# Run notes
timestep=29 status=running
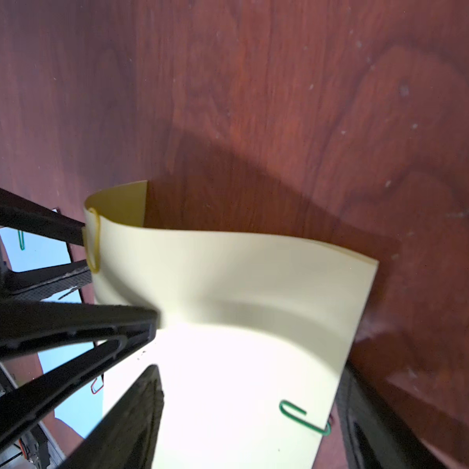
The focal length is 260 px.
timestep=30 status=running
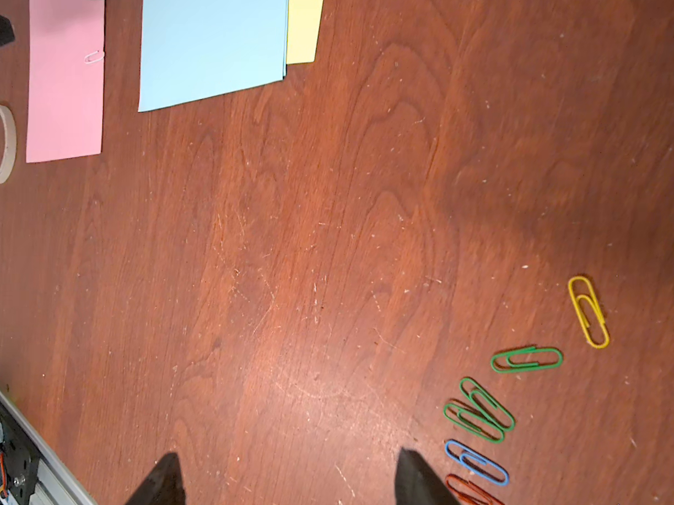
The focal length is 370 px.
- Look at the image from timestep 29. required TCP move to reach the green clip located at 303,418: right 0.8 inches, down 0.9 inches and forward 0.0 inches
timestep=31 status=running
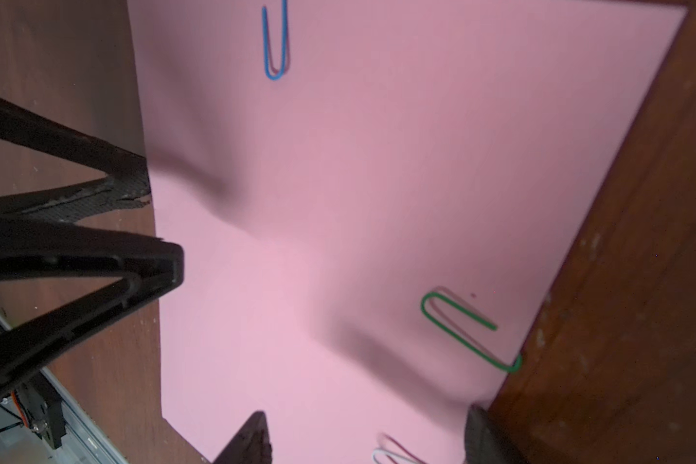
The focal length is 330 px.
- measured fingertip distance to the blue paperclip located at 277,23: 4.4 inches
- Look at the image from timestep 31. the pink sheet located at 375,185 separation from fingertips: 2.6 inches
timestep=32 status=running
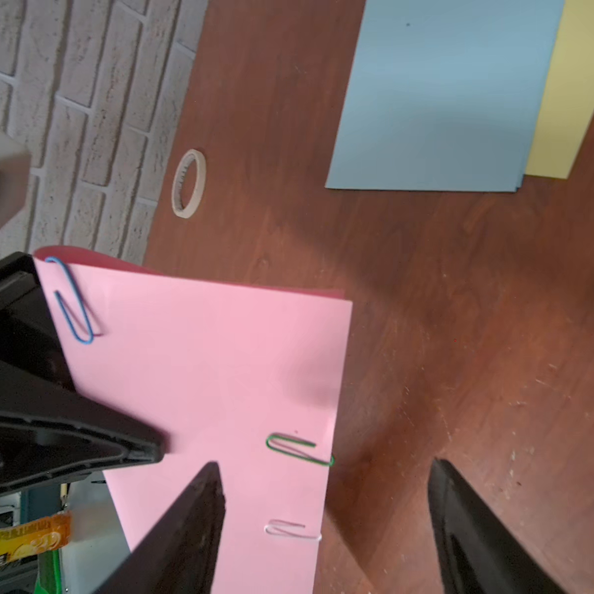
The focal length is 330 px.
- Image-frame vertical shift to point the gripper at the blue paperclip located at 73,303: up
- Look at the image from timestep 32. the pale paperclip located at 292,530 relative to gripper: left 0.7 inches, down 3.4 inches and forward 1.4 inches
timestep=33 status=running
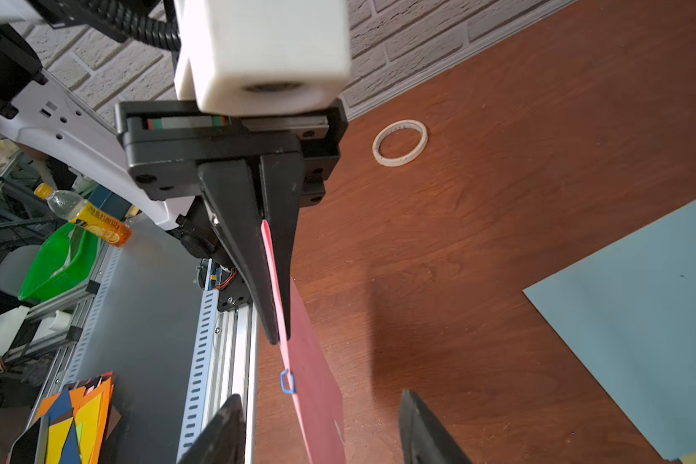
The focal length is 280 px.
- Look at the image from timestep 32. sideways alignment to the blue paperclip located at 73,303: left 3.8 inches
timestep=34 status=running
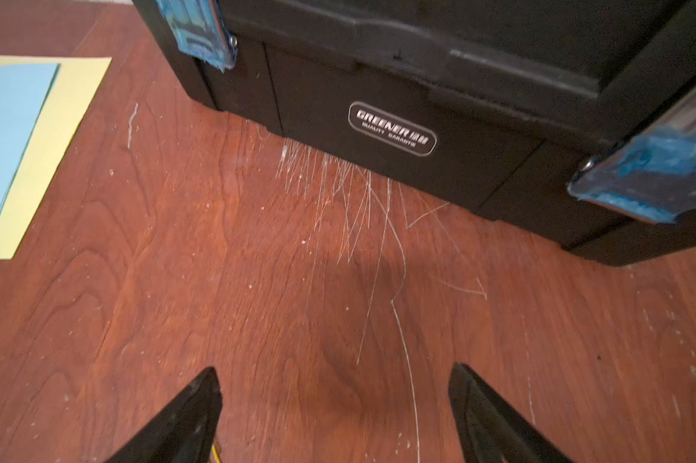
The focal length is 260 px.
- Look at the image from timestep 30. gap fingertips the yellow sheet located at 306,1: 9.4 inches
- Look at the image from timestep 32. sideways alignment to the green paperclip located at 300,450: left 0.5 inches
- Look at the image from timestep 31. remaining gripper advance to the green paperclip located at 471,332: 0.3 inches
